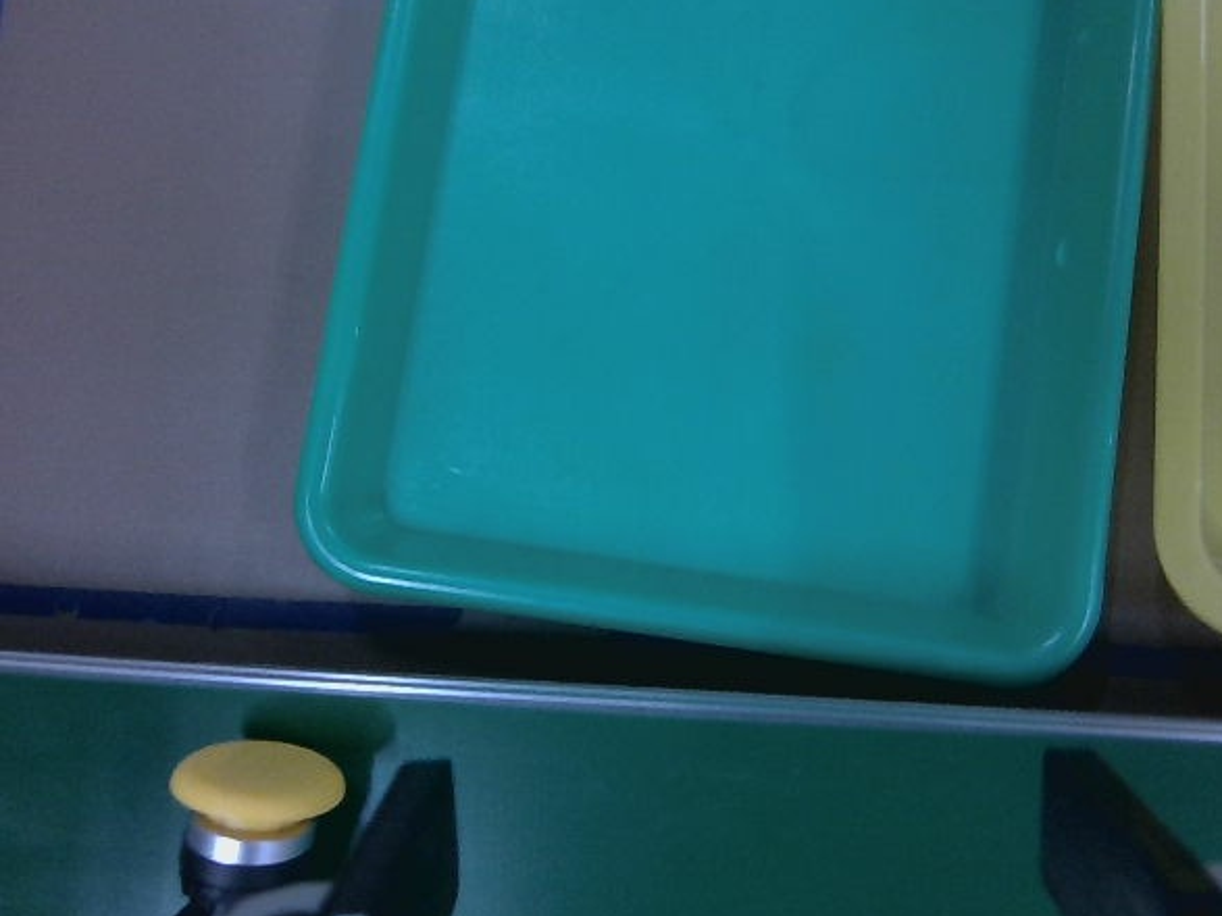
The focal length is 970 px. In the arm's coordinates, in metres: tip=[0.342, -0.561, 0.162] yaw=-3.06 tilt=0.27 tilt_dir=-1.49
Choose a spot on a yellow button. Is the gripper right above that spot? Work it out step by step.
Yellow button: pixel (252, 785)
Spot straight below the gripper: (718, 704)
Gap right in the picture ≈ -0.119 m
Gap up in the picture ≈ -0.017 m
Picture right, in the arm's axes = (cos(yaw), sin(yaw)) = (cos(-3.06), sin(-3.06)) = (-0.997, -0.082)
Picture up, in the arm's axes = (-sin(yaw), cos(yaw)) = (0.082, -0.997)
Move = gap right × picture right + gap up × picture up = -0.119 × (-0.997, -0.082) + (-0.017) × (0.082, -0.997) = (0.117, 0.027) m
Target = tip + move = (0.342, -0.561) + (0.117, 0.027) = (0.459, -0.534) m
Distance to move = √(0.117² + 0.027²) = 0.120 m
Lined up (within 0.02 m)? 0.120 ≥ 0.02, so no
